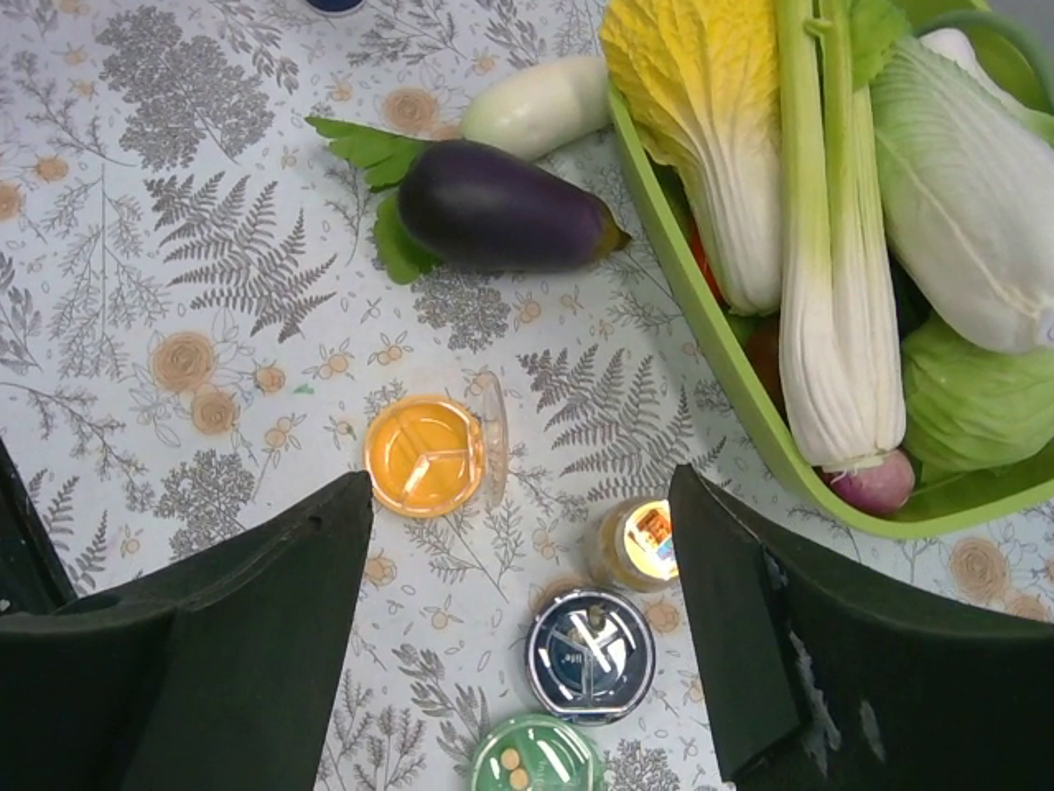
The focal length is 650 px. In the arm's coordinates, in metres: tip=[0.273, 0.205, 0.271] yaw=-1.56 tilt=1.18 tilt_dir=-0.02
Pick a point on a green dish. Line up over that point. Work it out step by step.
Green dish: at (975, 498)
Where the gripper would land: (497, 560)
Offset right in the image ≈ 0.262 m
Offset up in the image ≈ 0.029 m
Image right, in the arm's axes = (cos(yaw), sin(yaw)) = (cos(-1.56), sin(-1.56)) = (0.011, -1.000)
Image up, in the arm's axes = (-sin(yaw), cos(yaw)) = (1.000, 0.011)
Move = offset right × image right + offset up × image up = 0.262 × (0.011, -1.000) + 0.029 × (1.000, 0.011) = (0.032, -0.262) m
New position = tip + move = (0.273, 0.205) + (0.032, -0.262) = (0.305, -0.057) m
Length of the move = √(0.032² + (-0.262)²) = 0.264 m
Lined up before the move (within 0.02 m)? 0.264 ≥ 0.02, so no
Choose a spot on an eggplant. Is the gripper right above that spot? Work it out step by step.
Eggplant: at (481, 206)
Where the gripper would land: (497, 560)
Offset right in the image ≈ -0.014 m
Offset up in the image ≈ 0.196 m
Image right, in the arm's axes = (cos(yaw), sin(yaw)) = (cos(-1.56), sin(-1.56)) = (0.011, -1.000)
Image up, in the arm's axes = (-sin(yaw), cos(yaw)) = (1.000, 0.011)
Move = offset right × image right + offset up × image up = -0.014 × (0.011, -1.000) + 0.196 × (1.000, 0.011) = (0.196, 0.016) m
New position = tip + move = (0.273, 0.205) + (0.196, 0.016) = (0.469, 0.221) m
Length of the move = √(0.196² + 0.016²) = 0.197 m
Lined up (within 0.02 m)? 0.197 ≥ 0.02, so no
